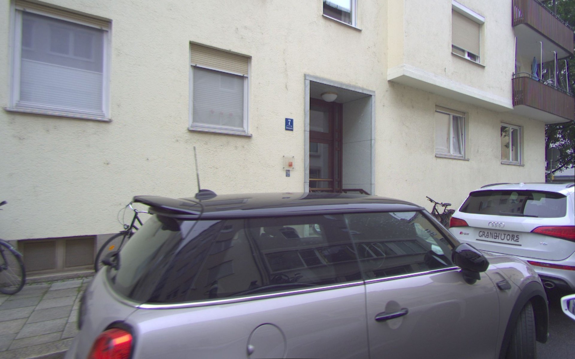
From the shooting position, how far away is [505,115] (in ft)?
37.3

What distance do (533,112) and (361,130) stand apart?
360 inches

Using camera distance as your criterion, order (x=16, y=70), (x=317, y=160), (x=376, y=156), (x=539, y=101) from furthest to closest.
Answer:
(x=539, y=101), (x=317, y=160), (x=376, y=156), (x=16, y=70)

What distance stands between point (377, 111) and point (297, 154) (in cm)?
279

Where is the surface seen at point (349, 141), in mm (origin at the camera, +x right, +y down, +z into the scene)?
(1602, -1044, 7931)

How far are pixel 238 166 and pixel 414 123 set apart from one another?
555cm

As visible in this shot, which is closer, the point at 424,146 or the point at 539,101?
the point at 424,146

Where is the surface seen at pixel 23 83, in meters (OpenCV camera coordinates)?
(-3.83, -1.35, 4.23)

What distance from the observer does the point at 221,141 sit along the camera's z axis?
18.1ft

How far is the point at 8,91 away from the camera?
4.09 metres

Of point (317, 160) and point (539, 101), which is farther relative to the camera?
point (539, 101)

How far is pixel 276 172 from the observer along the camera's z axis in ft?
20.2

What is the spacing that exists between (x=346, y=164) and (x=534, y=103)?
817 centimetres

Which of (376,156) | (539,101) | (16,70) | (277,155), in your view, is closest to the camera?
(16,70)

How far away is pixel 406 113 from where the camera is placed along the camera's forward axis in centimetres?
831

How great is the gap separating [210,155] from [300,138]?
6.56ft

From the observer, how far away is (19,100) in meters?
4.14

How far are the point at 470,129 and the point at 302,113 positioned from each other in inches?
274

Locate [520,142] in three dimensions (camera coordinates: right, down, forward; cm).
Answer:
(942, -155, 1203)

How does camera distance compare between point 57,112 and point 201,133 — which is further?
point 201,133

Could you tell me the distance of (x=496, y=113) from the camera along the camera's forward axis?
36.4 ft

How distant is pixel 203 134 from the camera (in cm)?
534

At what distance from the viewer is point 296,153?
636 cm
